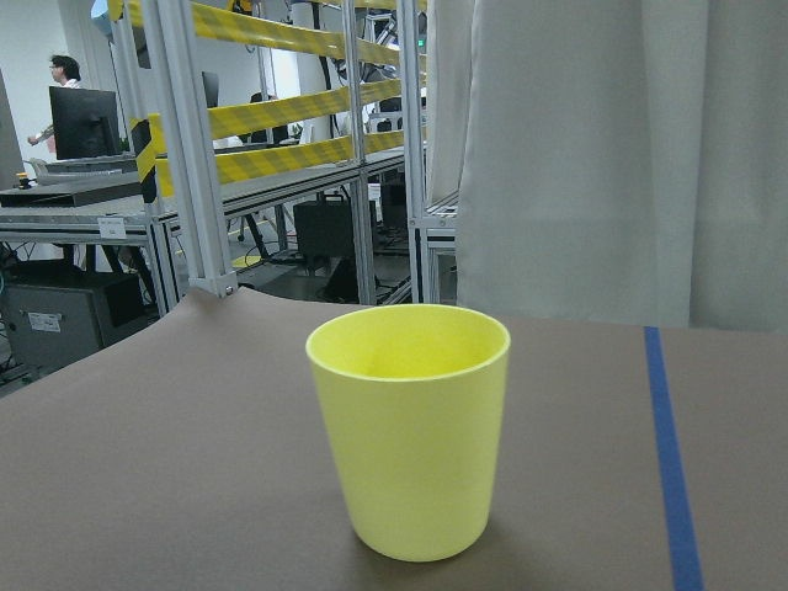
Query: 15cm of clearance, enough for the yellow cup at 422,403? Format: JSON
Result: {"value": true}
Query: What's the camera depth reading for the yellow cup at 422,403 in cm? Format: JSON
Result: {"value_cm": 18.3}
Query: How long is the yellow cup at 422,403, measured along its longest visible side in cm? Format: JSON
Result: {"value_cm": 10.3}
